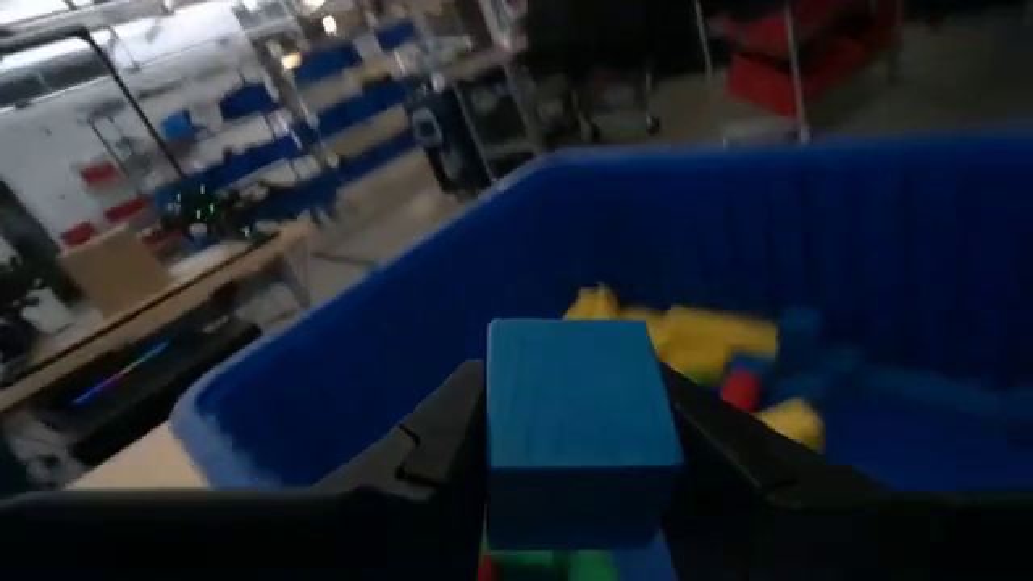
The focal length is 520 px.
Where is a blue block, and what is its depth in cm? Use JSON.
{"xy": [583, 436], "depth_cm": 7.8}
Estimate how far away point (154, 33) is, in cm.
412.0
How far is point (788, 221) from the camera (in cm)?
41.5
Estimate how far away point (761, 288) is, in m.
0.467
